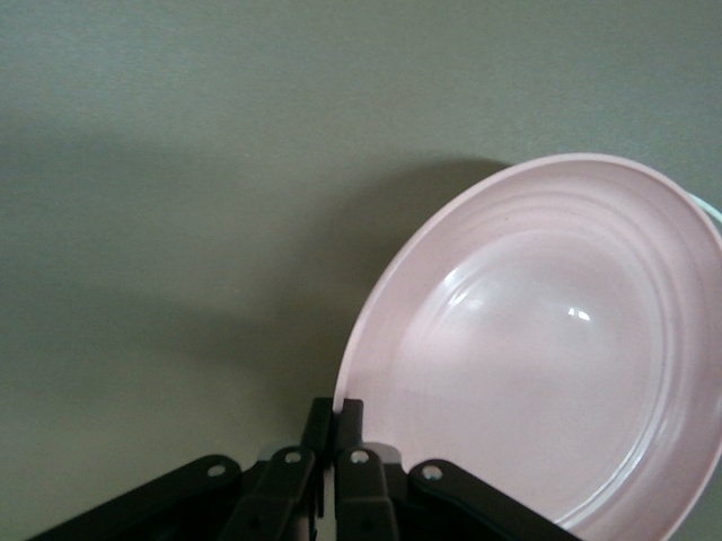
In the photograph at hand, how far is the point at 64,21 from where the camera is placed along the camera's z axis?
185 millimetres

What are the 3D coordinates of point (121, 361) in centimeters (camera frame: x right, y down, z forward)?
(-12.4, 4.4, 22.1)

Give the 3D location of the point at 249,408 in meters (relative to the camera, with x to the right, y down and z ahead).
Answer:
(-0.060, 0.070, 0.230)

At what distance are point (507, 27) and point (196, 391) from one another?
0.230 metres

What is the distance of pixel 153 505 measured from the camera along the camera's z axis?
9.7cm

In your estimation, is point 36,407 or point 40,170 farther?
point 36,407

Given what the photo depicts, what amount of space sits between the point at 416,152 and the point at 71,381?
0.682ft

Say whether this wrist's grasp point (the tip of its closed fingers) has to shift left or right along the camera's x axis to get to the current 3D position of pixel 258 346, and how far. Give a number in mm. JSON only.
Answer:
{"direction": "left", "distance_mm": 43}

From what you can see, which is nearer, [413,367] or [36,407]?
[413,367]

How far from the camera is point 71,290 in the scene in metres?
0.211

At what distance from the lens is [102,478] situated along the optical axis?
23.6 cm

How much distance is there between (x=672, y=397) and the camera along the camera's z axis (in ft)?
0.700

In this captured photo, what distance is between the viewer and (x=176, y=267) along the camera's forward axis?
8.31 inches

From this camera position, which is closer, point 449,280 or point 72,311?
point 449,280

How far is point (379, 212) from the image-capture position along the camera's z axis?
0.209m

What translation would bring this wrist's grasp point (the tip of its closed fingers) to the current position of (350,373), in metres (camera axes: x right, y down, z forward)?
(0.005, -0.022, 0.013)

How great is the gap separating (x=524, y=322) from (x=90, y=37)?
22.9 cm

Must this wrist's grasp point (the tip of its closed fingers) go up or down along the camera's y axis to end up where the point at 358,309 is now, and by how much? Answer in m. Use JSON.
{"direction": "up", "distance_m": 0.045}

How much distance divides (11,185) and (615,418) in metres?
0.308

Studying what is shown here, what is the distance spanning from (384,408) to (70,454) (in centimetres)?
17.6

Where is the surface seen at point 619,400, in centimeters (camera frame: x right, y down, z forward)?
(12.6, 6.2, 21.4)

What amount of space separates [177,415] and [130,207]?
10.9cm

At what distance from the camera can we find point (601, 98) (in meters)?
0.201

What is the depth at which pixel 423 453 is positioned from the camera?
19.7 cm

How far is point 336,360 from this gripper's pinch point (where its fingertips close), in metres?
0.064
